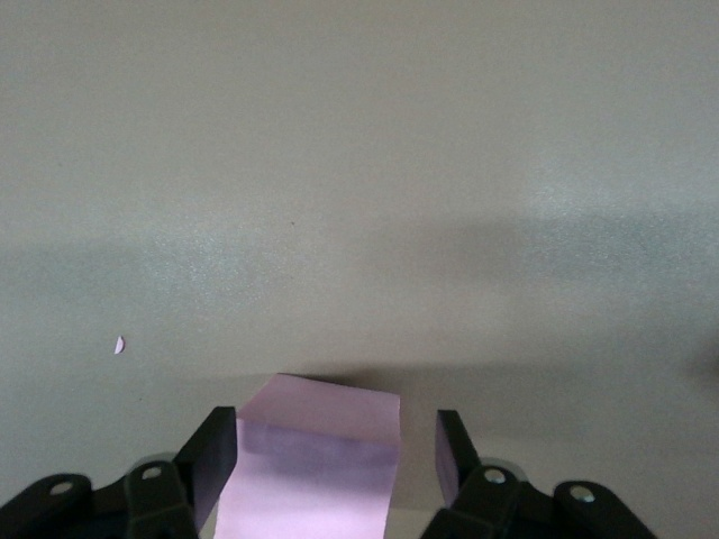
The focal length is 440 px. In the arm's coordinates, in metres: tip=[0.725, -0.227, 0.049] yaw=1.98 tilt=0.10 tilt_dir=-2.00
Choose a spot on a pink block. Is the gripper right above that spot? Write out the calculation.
Pink block: pixel (316, 462)
Spot straight below the gripper: (335, 438)
Gap right in the image ≈ -0.006 m
Gap up in the image ≈ -0.005 m
Image right, in the arm's axes = (cos(yaw), sin(yaw)) = (cos(1.98), sin(1.98)) = (-0.398, 0.917)
Image up, in the arm's axes = (-sin(yaw), cos(yaw)) = (-0.917, -0.398)
Move = gap right · image right + gap up · image up = -0.006 · (-0.398, 0.917) + (-0.005) · (-0.917, -0.398) = (0.007, -0.004) m
New position = tip + move = (0.725, -0.227) + (0.007, -0.004) = (0.732, -0.231) m
Distance to move = √(0.007² + (-0.004)²) = 0.008 m
Lined up (within 0.02 m)? 0.008 < 0.02, so yes
